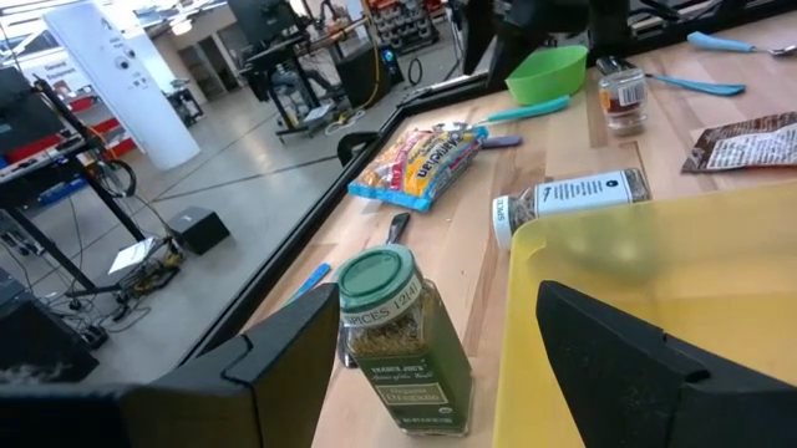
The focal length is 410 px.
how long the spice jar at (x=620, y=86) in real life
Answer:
2.5in.
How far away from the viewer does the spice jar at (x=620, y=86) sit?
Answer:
15.5in.
